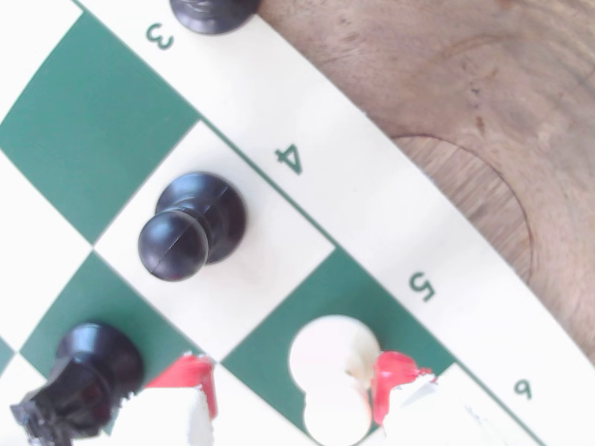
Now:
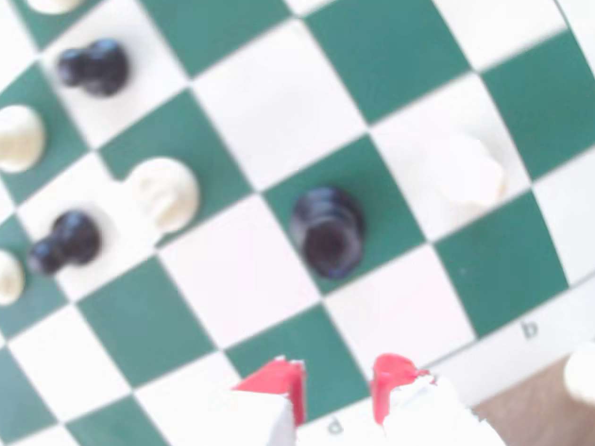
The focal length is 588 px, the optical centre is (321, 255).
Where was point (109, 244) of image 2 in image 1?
out of view
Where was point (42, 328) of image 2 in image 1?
out of view
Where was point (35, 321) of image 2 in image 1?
out of view
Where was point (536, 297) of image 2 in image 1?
out of view
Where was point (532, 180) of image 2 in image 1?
out of view
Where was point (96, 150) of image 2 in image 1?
out of view
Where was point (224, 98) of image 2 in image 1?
out of view
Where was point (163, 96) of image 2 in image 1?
out of view
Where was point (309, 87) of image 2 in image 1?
out of view
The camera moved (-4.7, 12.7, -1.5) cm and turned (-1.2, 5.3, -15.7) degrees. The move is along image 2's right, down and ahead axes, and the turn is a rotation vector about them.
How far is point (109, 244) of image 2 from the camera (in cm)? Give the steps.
Match in image 1: out of view, so can't triangulate
Estimated depth: about 16.6 cm
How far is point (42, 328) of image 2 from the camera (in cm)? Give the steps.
Match in image 1: out of view, so can't triangulate
Estimated depth: about 17.4 cm
